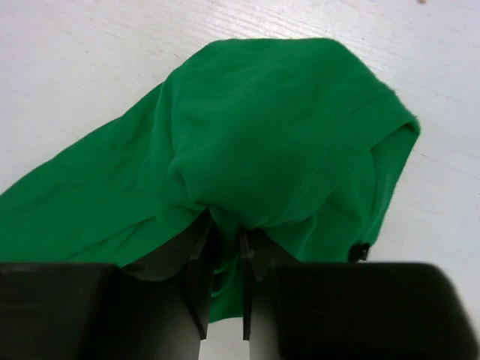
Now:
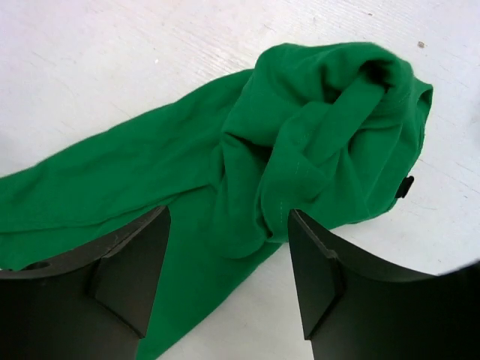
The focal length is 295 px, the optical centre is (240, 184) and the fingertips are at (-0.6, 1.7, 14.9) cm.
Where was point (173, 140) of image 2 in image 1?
[125, 162]
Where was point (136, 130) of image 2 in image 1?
[84, 155]
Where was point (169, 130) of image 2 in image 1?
[119, 152]
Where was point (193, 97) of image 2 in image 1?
[138, 109]
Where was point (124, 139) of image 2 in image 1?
[73, 167]
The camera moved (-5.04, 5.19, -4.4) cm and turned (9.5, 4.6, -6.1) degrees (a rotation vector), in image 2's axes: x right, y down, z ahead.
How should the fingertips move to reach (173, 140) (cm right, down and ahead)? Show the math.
Same point in image 1: (125, 162)
Lens distortion: small
Corrected for the turn = (125, 162) rotated by (-9.5, -4.6, 6.1) degrees = (98, 197)
Parallax in x = 98 − 173 = -75 px
Pixels from centre = 98 − 240 = -142 px
Depth = (focal length × move right − pixels from centre × move ahead) / parallax = (295 × (-5.04) − (-142) × (-4.4)) / (-75) = (-1486.8 − 624.8) / (-75) = -2111.6 / (-75) = 28.2 cm
Right of the camera = (x − centre x) × depth / focal length = (173 − 240) × 28.2 / 295 = -6.4 cm
Down from the camera = (y − centre y) × depth / focal length = (140 − 184) × 28.2 / 295 = -4.2 cm
Offset = (right, down, depth) − fingertips = (-6.4, -4.2, 28.2) − (-0.6, 1.7, 14.9) = (-5.8, -5.9, 13.3) cm
Between the fingers? no
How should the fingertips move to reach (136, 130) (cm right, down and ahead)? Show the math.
Same point in image 1: (84, 155)
Lens distortion: small
Corrected for the turn = (84, 155) rotated by (-9.5, -4.6, 6.1) degrees = (55, 185)
Parallax in x = 55 − 136 = -81 px
Pixels from centre = 55 − 240 = -185 px
Depth = (focal length × move right − pixels from centre × move ahead) / parallax = (295 × (-5.04) − (-185) × (-4.4)) / (-81) = (-1486.8 − 814) / (-81) = -2300.8 / (-81) = 28.4 cm
Right of the camera = (x − centre x) × depth / focal length = (136 − 240) × 28.4 / 295 = -10.0 cm
Down from the camera = (y − centre y) × depth / focal length = (130 − 184) × 28.4 / 295 = -5.2 cm
Offset = (right, down, depth) − fingertips = (-10.0, -5.2, 28.4) − (-0.6, 1.7, 14.9) = (-9.4, -6.9, 13.5) cm
Between the fingers? no
